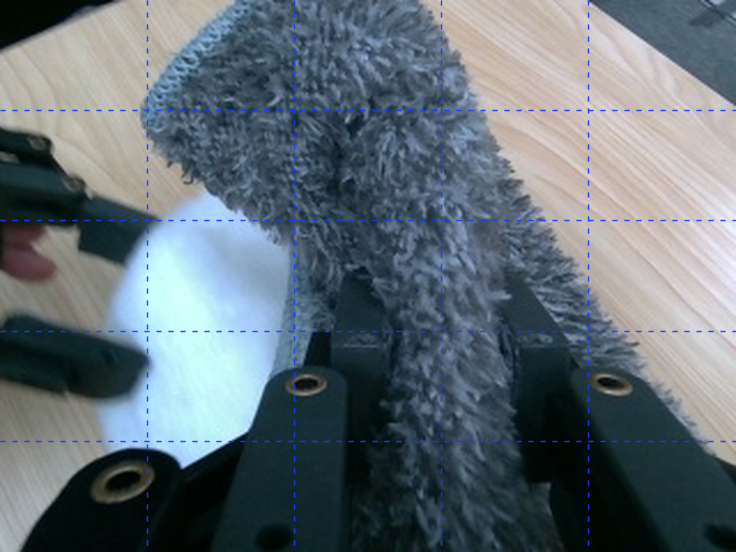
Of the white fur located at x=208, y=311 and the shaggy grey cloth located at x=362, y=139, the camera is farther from the white fur.
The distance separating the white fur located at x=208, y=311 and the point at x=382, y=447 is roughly 0.087 metres.
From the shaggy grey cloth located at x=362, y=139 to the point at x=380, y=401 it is 0.047 metres.
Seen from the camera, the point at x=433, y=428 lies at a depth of 0.072 metres.
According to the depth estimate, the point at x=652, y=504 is 0.048 metres from the camera.
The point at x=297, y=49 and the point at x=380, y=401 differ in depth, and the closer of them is the point at x=380, y=401.
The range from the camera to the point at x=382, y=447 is 0.076 metres.
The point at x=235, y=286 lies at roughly 0.148 metres from the camera.
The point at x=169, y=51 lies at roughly 0.342 metres from the camera.
